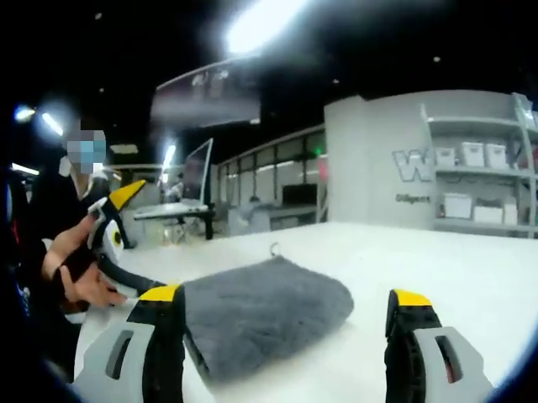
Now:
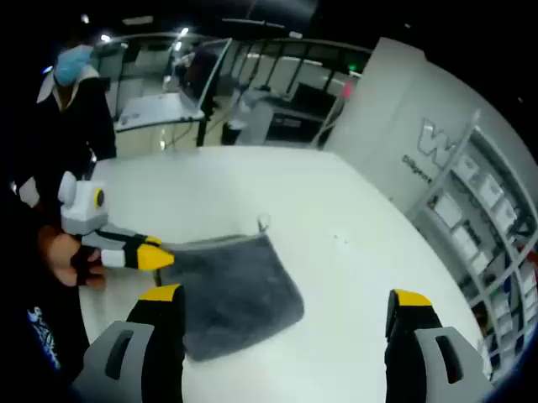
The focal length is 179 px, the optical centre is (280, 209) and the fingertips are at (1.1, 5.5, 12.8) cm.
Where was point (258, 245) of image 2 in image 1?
[275, 263]
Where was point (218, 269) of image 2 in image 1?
[236, 283]
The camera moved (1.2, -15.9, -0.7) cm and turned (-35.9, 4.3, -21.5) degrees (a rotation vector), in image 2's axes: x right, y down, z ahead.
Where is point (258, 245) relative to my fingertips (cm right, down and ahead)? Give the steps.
In image 1: (275, 263)
Lens distortion: small
Without the rotation = (275, 263) rotated by (35.9, -4.3, 21.5) degrees = (263, 141)
Parallax in y = 141 - 245 = -104 px
Pixels from centre = 141 - 209 = -68 px
Depth = (focal length * move down - pixels from centre * move ahead) / parallax = (179 * (-15.9) - (-68) * (-0.7)) / (-104) = (-2846.1 - 47.6) / (-104) = -2893.7 / (-104) = 27.8 cm
Right of the camera ≈ -3.5 cm
Down from the camera ≈ 5.8 cm
From the fingertips = (right, down, depth) - fingertips = (-3.5, 5.8, 27.8) - (1.1, 5.5, 12.8) = (-4.6, 0.3, 15.0) cm
Between the fingers? no
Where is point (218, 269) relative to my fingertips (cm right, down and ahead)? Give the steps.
In image 1: (236, 283)
Lens distortion: small
Without the rotation = (236, 283) rotated by (35.9, -4.3, 21.5) degrees = (220, 145)
Parallax in y = 145 - 269 = -124 px
Pixels from centre = 145 - 209 = -64 px
Depth = (focal length * move down - pixels from centre * move ahead) / parallax = (179 * (-15.9) - (-64) * (-0.7)) / (-124) = (-2846.1 - 44.8) / (-124) = -2890.9 / (-124) = 23.3 cm
Right of the camera ≈ -8.8 cm
Down from the camera ≈ 8.5 cm
From the fingertips = (right, down, depth) - fingertips = (-8.8, 8.5, 23.3) - (1.1, 5.5, 12.8) = (-9.9, 3.0, 10.5) cm
Between the fingers? no
